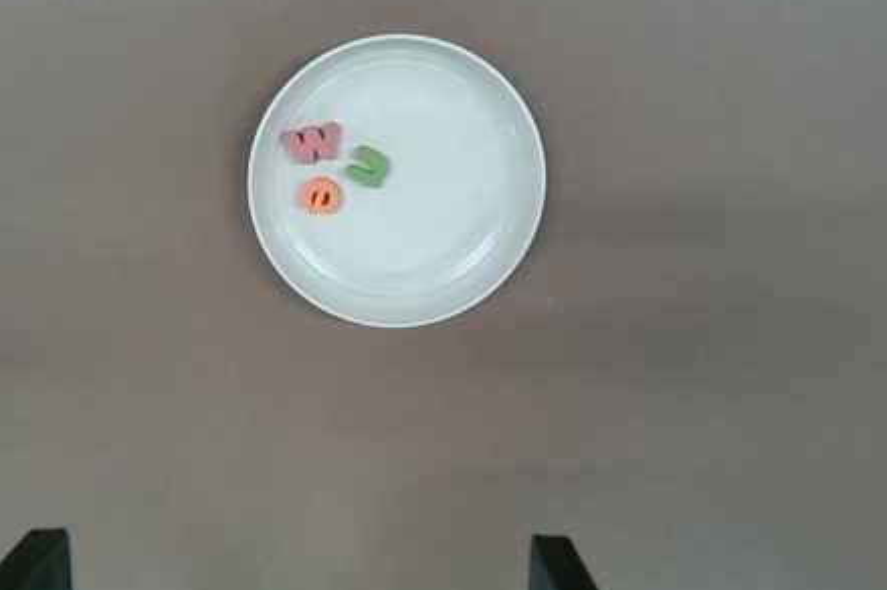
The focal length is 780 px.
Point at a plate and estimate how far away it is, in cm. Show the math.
Location: (409, 239)
Endpoints: (247, 180), (544, 180)
Size in pixels = 544 − 247 = 297 px
Real size ≈ 19.8 cm
Distance = focal length × real size ÷ size in pixels = 780 × 19.8 ÷ 297 = 52.0 cm
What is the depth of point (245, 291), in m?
0.567
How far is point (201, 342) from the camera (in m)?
0.579
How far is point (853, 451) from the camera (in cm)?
60.8
